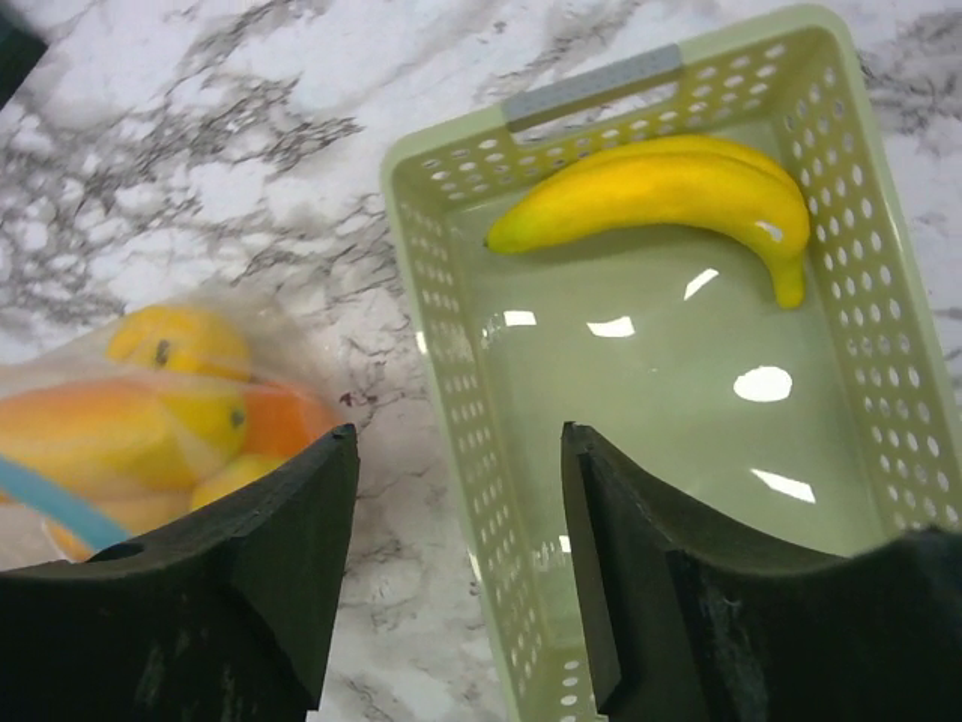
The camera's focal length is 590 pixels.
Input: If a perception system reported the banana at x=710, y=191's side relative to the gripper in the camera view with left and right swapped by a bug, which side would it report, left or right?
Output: left
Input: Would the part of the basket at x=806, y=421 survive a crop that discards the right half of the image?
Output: no
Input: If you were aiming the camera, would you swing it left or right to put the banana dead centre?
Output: right
